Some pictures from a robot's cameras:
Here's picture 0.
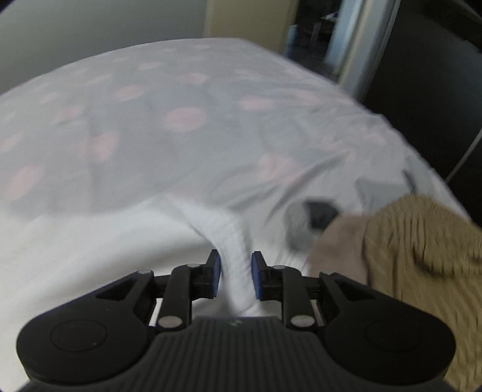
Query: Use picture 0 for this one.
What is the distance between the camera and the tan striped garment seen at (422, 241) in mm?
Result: About 174 millimeters.
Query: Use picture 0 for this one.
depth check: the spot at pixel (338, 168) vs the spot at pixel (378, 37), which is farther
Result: The spot at pixel (378, 37).
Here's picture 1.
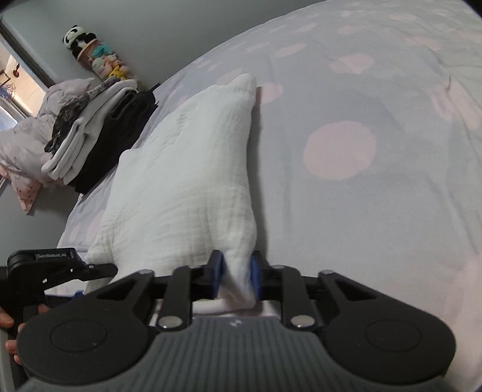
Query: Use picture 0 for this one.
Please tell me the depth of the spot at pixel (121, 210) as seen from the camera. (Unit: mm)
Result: About 225 millimeters.
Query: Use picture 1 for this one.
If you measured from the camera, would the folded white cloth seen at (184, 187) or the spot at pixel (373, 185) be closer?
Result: The spot at pixel (373, 185).
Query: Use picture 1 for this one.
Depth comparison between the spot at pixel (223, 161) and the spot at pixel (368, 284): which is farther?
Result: The spot at pixel (223, 161).
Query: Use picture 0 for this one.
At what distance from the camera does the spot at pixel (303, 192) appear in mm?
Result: About 276 millimeters.
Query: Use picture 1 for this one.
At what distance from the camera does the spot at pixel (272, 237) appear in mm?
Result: About 166 millimeters.
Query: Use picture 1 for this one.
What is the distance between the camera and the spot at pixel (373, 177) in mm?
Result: About 147 millimeters.
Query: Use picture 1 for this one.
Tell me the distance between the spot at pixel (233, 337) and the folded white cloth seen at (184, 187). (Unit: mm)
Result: About 139 millimeters.
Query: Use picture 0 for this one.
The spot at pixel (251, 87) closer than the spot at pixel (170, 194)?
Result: No.
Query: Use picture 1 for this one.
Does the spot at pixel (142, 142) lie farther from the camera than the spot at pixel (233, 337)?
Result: Yes.
